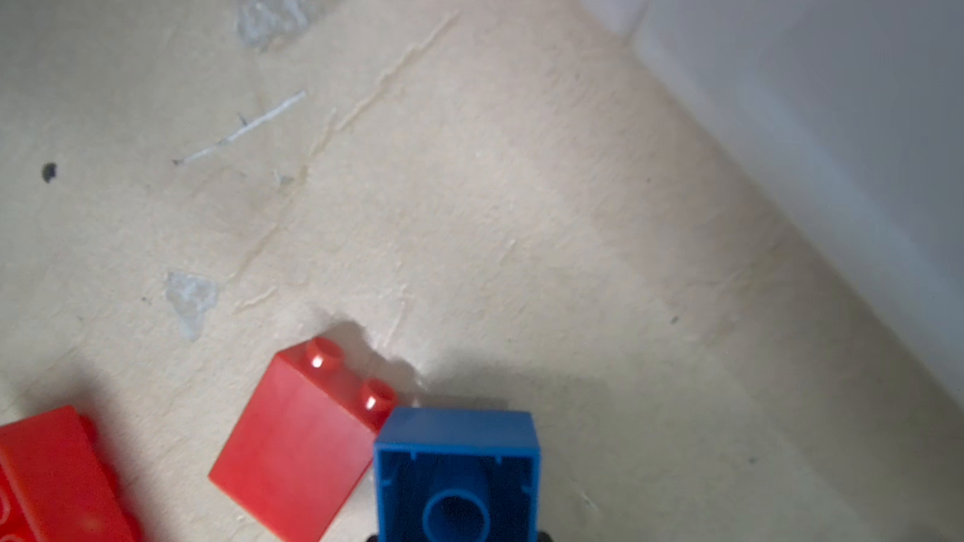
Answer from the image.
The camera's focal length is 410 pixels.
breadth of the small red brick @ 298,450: 32 millimetres
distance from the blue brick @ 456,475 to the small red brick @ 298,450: 40 millimetres
